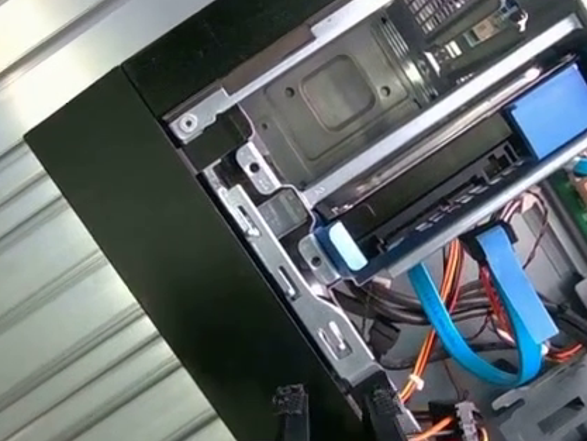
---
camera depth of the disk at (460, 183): 7.5 inches
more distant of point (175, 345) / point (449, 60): point (449, 60)
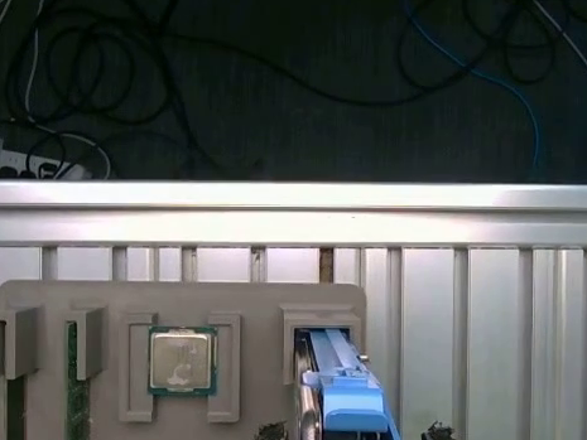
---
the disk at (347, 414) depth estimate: 5.2 inches
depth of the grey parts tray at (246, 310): 10.9 inches
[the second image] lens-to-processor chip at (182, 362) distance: 10.4 inches
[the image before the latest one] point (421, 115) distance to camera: 7.3 inches
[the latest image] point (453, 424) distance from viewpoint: 11.2 inches
